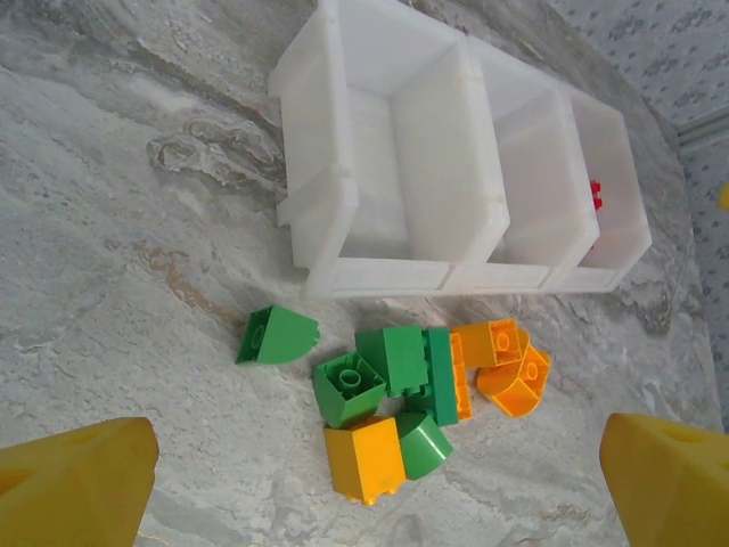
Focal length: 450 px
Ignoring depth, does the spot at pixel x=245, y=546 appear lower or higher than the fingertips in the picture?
lower

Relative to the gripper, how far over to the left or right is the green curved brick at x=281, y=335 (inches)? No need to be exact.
left 2 inches

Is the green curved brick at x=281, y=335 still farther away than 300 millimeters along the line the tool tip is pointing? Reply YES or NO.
NO

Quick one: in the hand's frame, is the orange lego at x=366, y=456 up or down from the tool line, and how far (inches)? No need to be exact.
down 5 inches

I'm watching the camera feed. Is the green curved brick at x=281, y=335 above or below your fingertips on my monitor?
above

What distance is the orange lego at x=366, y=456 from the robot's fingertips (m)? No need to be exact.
roughly 0.17 meters

